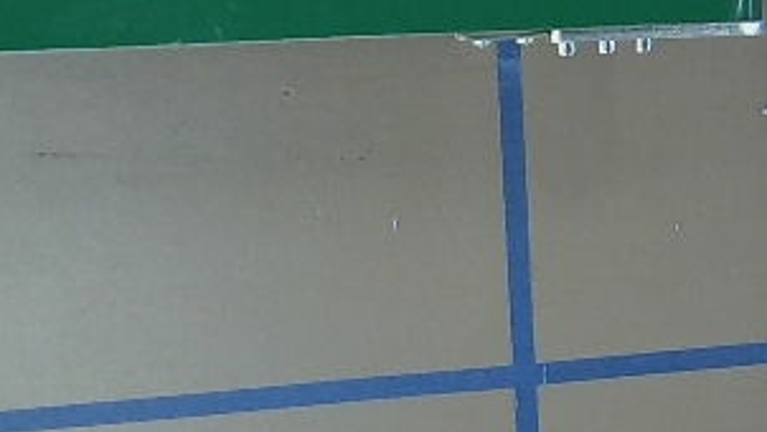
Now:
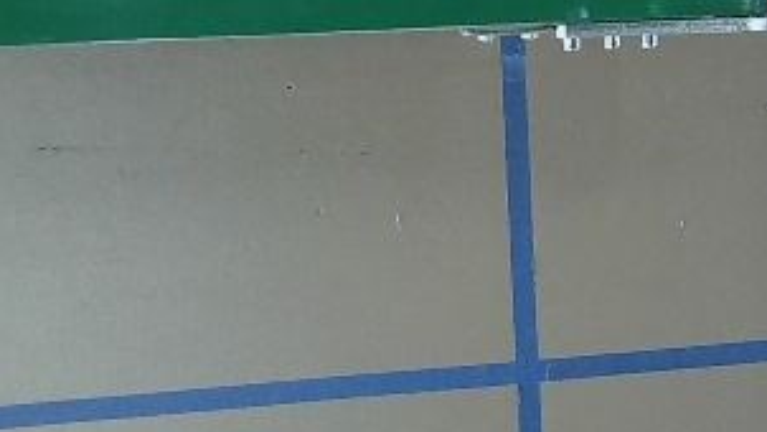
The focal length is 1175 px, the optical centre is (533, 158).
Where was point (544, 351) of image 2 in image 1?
[541, 354]
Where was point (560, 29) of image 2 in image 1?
[554, 33]
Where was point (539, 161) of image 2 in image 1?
[536, 165]
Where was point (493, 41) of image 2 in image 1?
[489, 46]
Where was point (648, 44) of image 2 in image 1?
[643, 48]
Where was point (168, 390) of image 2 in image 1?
[168, 394]
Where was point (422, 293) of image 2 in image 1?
[420, 297]
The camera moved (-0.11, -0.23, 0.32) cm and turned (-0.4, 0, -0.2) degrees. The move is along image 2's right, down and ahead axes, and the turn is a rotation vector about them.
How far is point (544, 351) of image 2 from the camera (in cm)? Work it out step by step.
In image 1: (541, 354)
Lens distortion: small
Without the rotation = (541, 354) rotated by (0.4, 0, 0.2) degrees = (540, 346)
Shift in y = 346 - 351 = -5 px, too small to triangulate
Depth by eye: about 51.0 cm
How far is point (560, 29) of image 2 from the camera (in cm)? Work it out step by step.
In image 1: (554, 33)
Lens distortion: small
Without the rotation = (554, 33) rotated by (0.4, 0, 0.2) degrees = (554, 25)
Shift in x = 554 - 560 = -6 px, too small to triangulate
Depth by eye: about 42.2 cm
